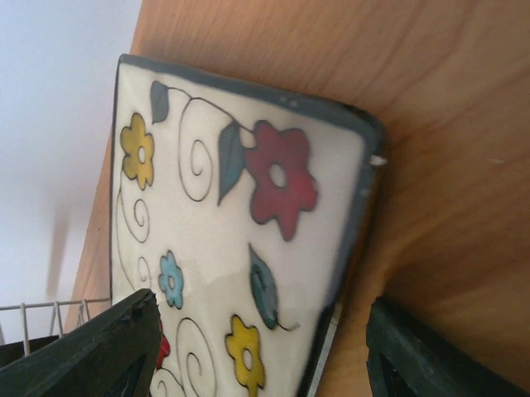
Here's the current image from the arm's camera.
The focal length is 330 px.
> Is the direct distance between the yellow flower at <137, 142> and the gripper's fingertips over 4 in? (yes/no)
Yes.
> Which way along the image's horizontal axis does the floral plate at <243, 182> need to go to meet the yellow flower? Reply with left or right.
left
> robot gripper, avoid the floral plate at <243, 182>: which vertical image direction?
down
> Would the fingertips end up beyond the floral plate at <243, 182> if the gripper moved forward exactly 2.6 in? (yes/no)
Yes.
